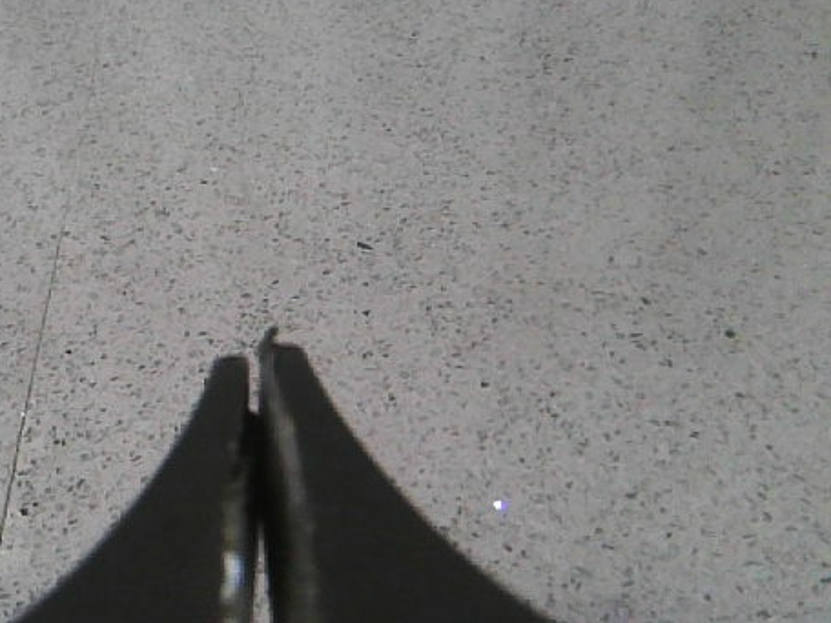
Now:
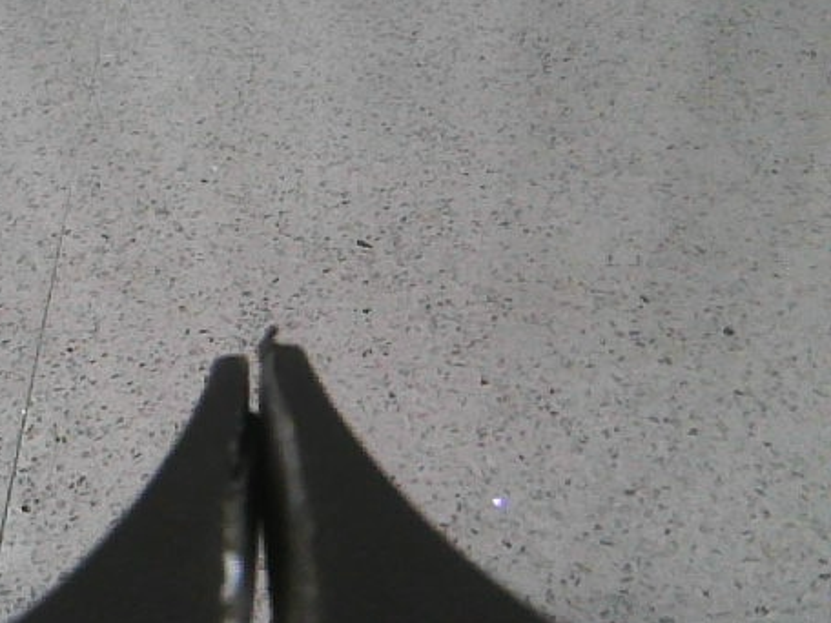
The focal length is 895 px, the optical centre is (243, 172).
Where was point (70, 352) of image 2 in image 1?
[69, 354]
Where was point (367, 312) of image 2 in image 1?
[367, 314]
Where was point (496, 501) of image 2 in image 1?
[497, 505]
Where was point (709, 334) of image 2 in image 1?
[710, 336]
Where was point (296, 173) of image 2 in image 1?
[295, 175]
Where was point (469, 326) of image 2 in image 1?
[469, 329]
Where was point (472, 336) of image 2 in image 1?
[473, 338]
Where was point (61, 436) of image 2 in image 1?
[60, 438]
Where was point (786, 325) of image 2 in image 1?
[787, 327]
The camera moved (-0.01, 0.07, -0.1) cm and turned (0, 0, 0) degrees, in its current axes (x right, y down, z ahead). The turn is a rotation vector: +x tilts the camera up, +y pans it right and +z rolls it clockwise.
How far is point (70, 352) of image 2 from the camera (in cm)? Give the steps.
Same point in image 1: (69, 354)
Lens distortion: small
With the camera's turn undone = (69, 354) rotated by (0, 0, 0) degrees = (69, 354)
Parallax in y = 354 - 352 = 2 px, too small to triangulate
Estimated depth ≈ 32.5 cm
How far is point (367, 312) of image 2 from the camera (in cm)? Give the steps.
Same point in image 1: (367, 314)
Lens distortion: small
With the camera's turn undone = (367, 314) rotated by (0, 0, 0) degrees = (367, 314)
Parallax in y = 314 - 312 = 2 px, too small to triangulate
Estimated depth ≈ 32.3 cm
